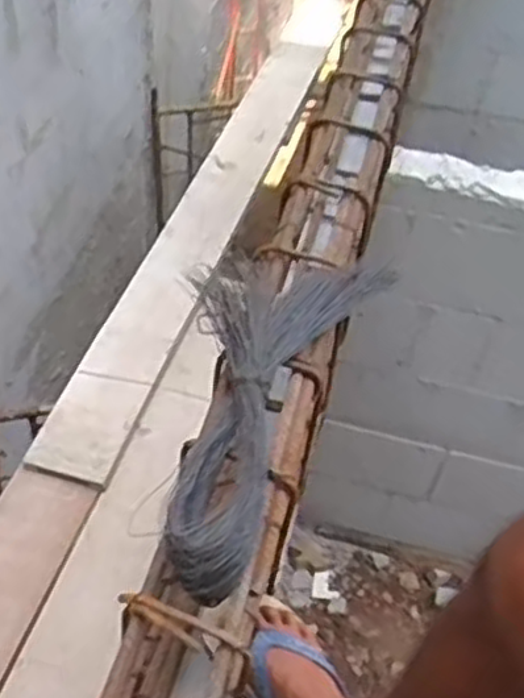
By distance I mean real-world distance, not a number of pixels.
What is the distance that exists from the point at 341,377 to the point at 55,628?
1112 mm

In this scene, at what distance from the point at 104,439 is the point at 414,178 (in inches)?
60.82

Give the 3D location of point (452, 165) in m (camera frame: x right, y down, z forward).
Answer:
(0.330, -0.312, 1.583)

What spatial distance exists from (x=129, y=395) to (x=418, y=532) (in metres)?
1.123

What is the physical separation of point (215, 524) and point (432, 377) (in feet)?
4.238

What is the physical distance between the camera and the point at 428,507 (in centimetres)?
211.4

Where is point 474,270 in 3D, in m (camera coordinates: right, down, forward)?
(0.392, -0.136, 1.650)

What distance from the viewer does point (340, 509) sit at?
7.179 feet

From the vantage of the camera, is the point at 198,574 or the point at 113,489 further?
the point at 113,489

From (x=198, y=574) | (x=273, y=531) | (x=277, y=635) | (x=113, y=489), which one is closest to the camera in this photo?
(x=198, y=574)

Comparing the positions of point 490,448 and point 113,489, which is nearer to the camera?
point 490,448

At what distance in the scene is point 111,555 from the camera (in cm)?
254.1

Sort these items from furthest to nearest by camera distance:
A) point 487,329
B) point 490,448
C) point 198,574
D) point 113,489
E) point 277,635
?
point 113,489
point 490,448
point 487,329
point 277,635
point 198,574

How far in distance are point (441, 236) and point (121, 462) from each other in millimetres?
1504

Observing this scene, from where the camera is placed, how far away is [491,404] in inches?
74.61

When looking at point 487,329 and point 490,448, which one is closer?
point 487,329

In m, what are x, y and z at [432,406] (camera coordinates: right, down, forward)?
(0.373, 0.135, 1.907)

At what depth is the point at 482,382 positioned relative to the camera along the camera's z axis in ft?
6.092

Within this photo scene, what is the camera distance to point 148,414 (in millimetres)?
2920

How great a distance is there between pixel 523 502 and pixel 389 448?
1.156ft

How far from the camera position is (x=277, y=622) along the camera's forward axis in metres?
0.828

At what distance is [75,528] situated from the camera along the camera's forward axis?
2559 millimetres

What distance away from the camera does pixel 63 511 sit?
260.5 centimetres
